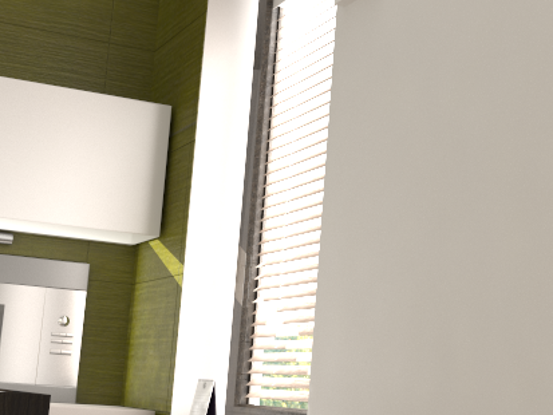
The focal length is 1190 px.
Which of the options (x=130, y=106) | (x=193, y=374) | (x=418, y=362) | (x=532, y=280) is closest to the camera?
(x=532, y=280)

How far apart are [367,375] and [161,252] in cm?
180

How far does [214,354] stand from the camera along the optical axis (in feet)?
11.9

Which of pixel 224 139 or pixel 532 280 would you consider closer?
pixel 532 280

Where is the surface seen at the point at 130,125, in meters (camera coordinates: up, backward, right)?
(0.26, -3.86, -0.46)

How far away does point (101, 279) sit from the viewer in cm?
411

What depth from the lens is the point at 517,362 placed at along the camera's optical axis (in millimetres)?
1718

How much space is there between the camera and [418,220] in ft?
6.75

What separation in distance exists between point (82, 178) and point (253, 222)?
576 millimetres

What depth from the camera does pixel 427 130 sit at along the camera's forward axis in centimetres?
207

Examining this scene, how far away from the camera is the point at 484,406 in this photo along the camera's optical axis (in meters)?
1.79

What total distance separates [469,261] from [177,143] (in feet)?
6.88

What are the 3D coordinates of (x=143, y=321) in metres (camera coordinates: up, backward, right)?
(-0.38, -3.95, -0.43)

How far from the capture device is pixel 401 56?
220cm

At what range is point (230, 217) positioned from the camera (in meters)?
3.71

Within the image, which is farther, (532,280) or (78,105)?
(78,105)

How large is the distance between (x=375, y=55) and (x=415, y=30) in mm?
162

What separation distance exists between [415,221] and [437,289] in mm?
153

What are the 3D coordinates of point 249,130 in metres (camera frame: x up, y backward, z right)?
(0.24, -3.71, -0.08)

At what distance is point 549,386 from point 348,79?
0.96 meters

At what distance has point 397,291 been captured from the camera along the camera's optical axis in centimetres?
210

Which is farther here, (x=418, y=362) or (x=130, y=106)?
(x=130, y=106)

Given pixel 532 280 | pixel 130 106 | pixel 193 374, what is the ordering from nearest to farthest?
pixel 532 280, pixel 193 374, pixel 130 106
